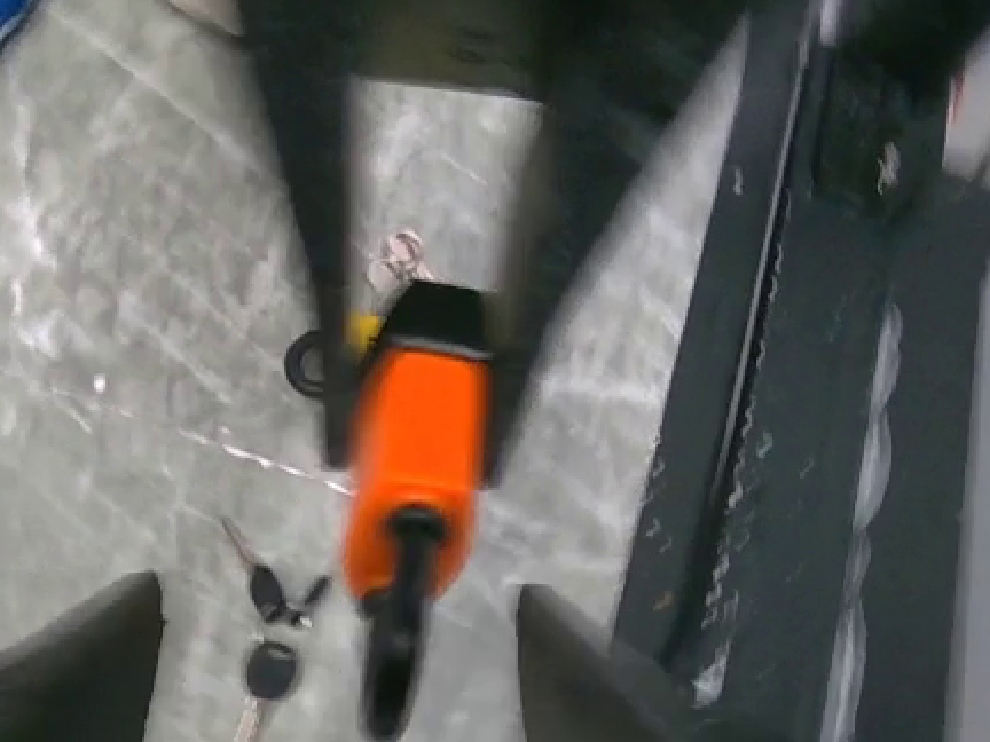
finger-to-key at <273, 667> gap ... 22.8 cm.
the orange-bodied padlock at <427, 369> left/right from fingers ... Right: 1.4 cm.
